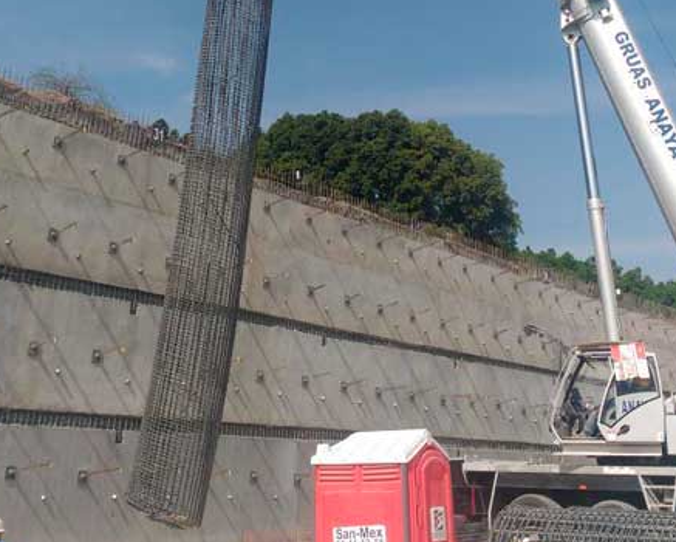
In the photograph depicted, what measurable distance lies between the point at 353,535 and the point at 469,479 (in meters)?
6.85

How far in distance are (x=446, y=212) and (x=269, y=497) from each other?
23839 mm

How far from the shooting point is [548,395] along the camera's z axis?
35.5m

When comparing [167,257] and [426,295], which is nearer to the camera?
[167,257]

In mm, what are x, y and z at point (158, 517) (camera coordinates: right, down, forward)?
(-2929, 4028, 15493)

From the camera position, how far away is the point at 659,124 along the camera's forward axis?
14854mm

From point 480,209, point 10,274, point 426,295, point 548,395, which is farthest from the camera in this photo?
point 480,209

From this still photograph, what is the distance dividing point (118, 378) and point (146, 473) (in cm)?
491

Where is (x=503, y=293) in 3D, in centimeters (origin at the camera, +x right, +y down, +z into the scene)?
(600, 81, 3360)

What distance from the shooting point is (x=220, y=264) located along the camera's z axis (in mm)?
15325

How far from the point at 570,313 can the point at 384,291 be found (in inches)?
467

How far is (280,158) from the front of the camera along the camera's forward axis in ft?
146

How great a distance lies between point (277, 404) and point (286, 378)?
0.77 meters

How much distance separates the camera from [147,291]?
20818 millimetres

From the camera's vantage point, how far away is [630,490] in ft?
44.8

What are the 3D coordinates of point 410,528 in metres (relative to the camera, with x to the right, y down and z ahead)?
(0.62, 2.18, 7.95)

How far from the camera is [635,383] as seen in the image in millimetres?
14218

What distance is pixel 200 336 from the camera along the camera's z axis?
593 inches

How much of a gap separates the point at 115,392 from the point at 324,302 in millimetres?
7625

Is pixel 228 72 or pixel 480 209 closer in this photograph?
pixel 228 72

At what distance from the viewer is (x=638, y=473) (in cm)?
1338

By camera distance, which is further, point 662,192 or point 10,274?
point 10,274

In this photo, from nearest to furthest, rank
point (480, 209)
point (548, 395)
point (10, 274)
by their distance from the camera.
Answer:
point (10, 274) < point (548, 395) < point (480, 209)
